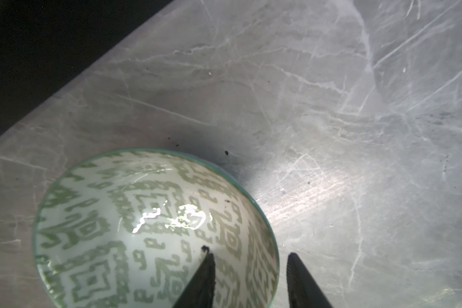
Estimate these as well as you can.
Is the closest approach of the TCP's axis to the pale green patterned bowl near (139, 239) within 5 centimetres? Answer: no
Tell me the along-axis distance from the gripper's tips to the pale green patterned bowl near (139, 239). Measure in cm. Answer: Roughly 3.5 centimetres ahead of the tips.
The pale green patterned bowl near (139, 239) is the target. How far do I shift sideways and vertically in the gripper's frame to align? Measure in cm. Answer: Go 8.1 centimetres left and 2.1 centimetres down.
